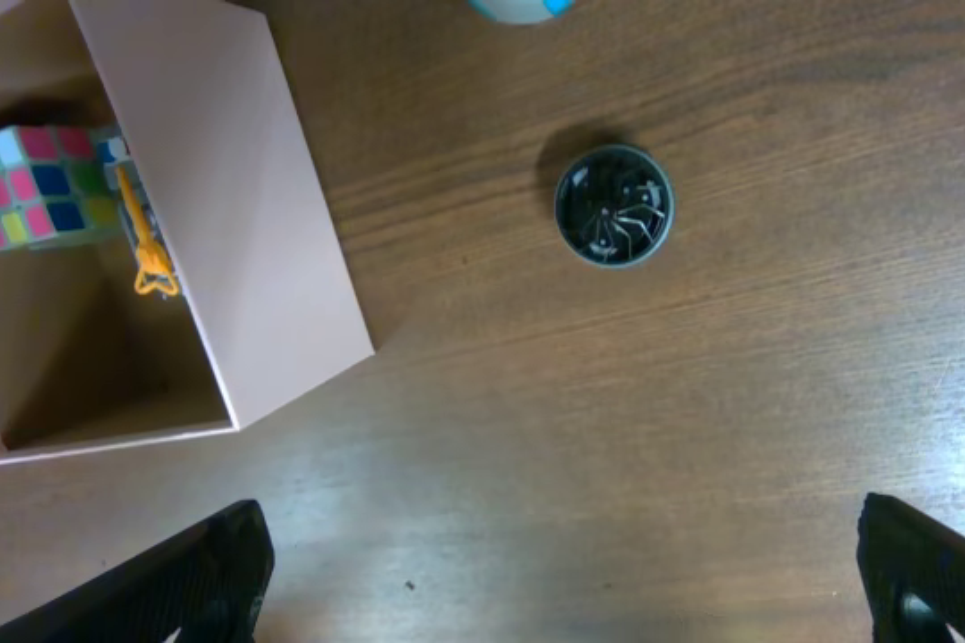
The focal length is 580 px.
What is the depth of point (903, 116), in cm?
23.5
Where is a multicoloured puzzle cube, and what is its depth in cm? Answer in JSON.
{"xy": [47, 188], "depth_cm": 30.8}
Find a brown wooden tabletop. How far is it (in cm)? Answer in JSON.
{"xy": [751, 411], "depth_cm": 28.6}
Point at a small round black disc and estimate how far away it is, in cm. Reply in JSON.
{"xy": [612, 211], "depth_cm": 25.4}
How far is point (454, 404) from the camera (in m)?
0.333
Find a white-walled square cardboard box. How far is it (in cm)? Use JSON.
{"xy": [242, 225], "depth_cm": 27.2}
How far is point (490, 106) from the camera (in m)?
0.281
